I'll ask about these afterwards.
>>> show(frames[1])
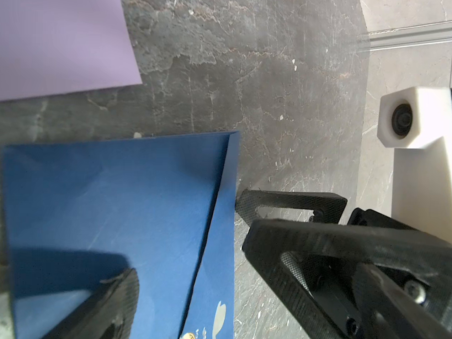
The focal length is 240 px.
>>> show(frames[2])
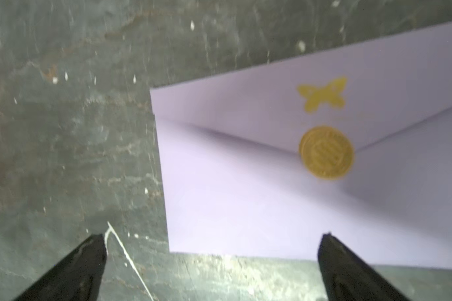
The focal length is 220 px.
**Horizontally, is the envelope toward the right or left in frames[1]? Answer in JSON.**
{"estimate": "left"}

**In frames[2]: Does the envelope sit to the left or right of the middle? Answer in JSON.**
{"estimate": "right"}

